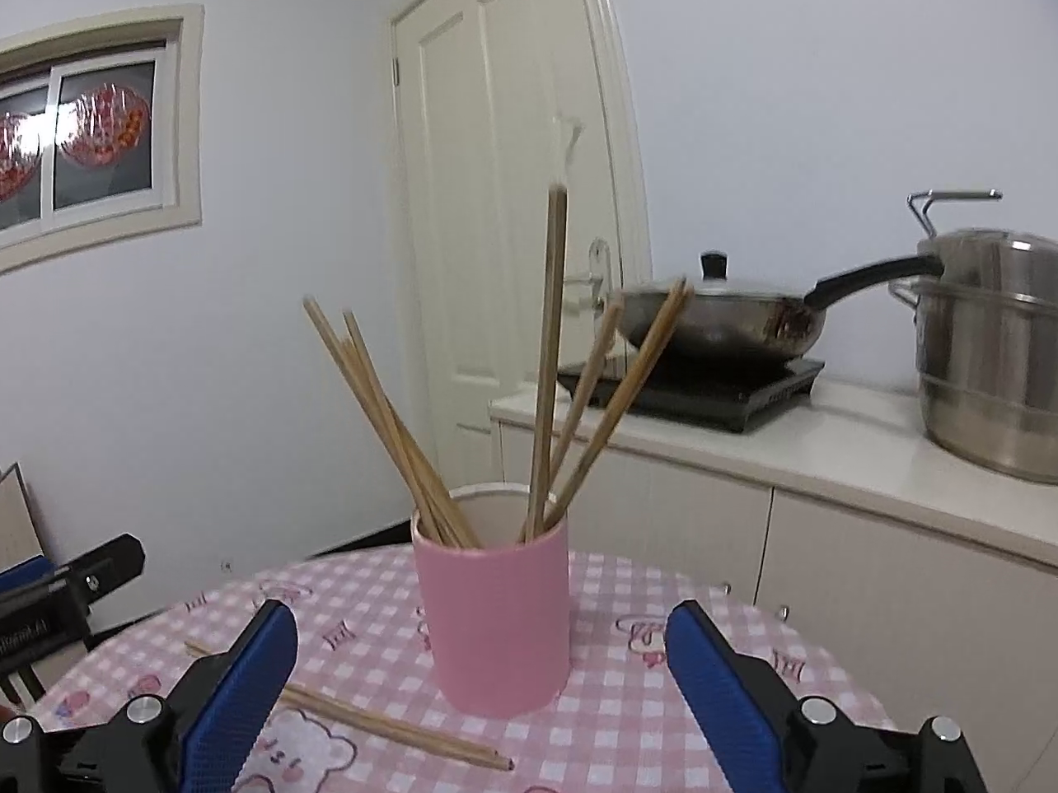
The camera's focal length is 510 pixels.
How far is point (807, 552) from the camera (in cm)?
38.1
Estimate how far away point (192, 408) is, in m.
1.348
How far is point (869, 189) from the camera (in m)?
0.548
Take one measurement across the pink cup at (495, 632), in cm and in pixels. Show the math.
Real span ~ 13.4 cm
Edges: (487, 484), (500, 718)
Apparent span = sqrt((500 - 487)**2 + (718 - 484)**2) = 234 px
